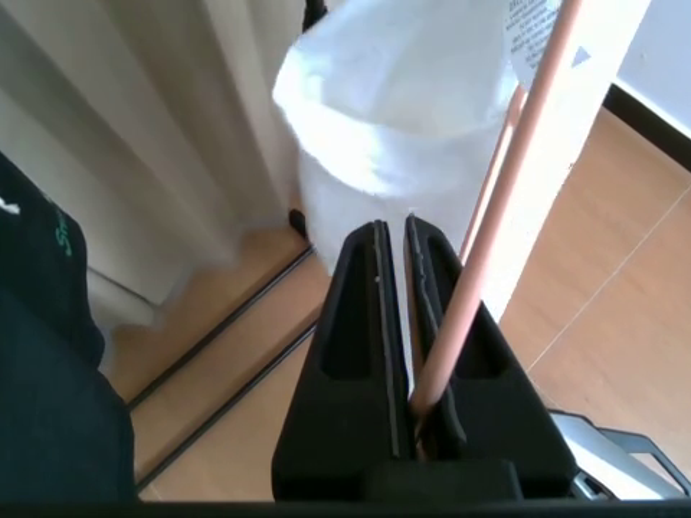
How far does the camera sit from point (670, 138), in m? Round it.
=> 1.34 meters
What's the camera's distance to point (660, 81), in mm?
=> 1277 millimeters
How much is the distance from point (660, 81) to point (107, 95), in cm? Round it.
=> 139 centimeters
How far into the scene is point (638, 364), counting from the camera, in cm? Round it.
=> 116 centimeters
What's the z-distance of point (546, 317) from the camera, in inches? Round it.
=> 48 inches
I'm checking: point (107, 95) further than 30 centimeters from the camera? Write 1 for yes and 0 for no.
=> 1
